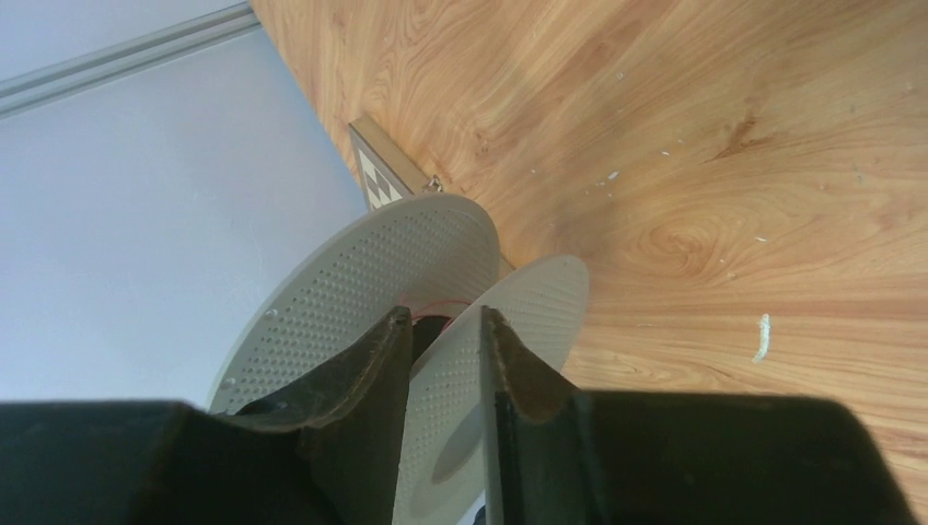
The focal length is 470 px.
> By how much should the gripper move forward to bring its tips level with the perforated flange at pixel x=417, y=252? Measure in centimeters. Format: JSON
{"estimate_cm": 5.8}
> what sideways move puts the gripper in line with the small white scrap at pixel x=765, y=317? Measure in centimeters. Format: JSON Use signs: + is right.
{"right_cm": 14.5}
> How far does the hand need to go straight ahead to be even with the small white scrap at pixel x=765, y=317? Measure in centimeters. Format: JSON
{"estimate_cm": 3.4}
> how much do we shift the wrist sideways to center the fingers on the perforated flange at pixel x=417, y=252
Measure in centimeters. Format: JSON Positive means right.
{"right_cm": -1.3}
